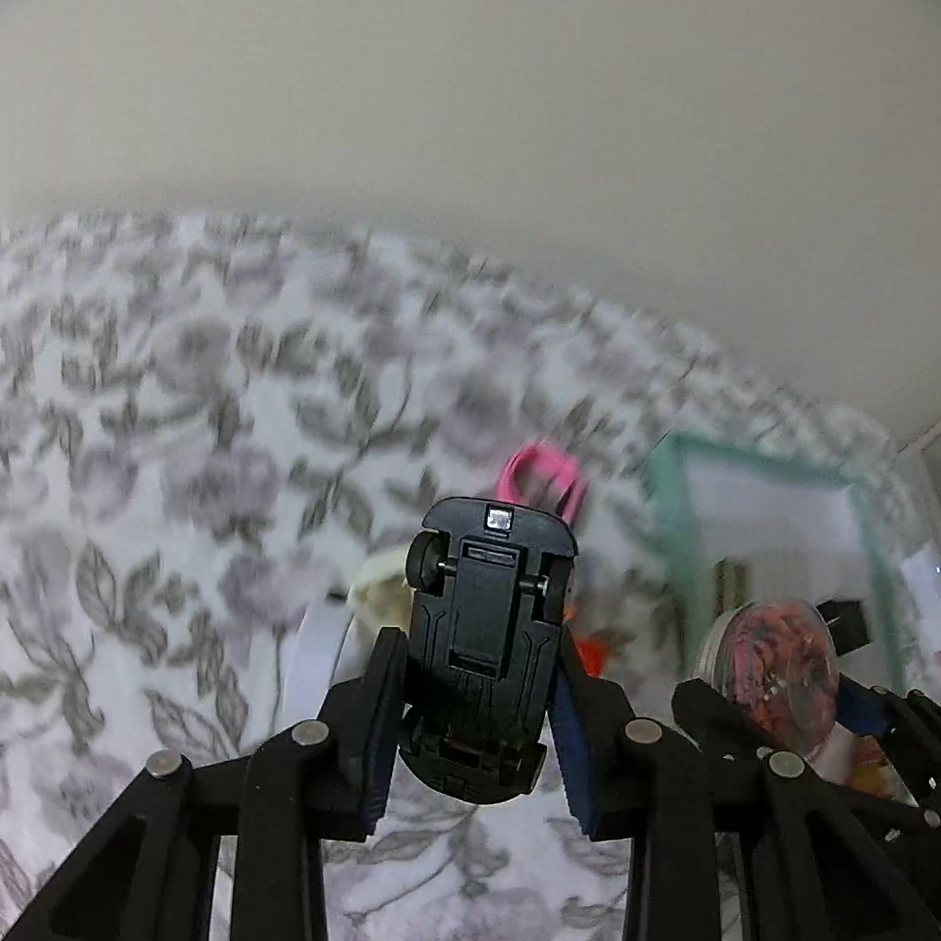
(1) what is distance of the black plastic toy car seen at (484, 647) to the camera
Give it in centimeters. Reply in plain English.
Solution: In camera coordinates, the black plastic toy car seen at (484, 647) has a depth of 10.1 centimeters.
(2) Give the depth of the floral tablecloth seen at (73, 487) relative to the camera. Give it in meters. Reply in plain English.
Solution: The range from the camera to the floral tablecloth seen at (73, 487) is 0.234 meters.
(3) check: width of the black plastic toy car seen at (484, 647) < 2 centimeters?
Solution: No
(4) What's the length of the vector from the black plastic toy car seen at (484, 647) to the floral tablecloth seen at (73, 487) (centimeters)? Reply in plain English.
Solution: The distance separating the black plastic toy car seen at (484, 647) and the floral tablecloth seen at (73, 487) is roughly 29.0 centimeters.
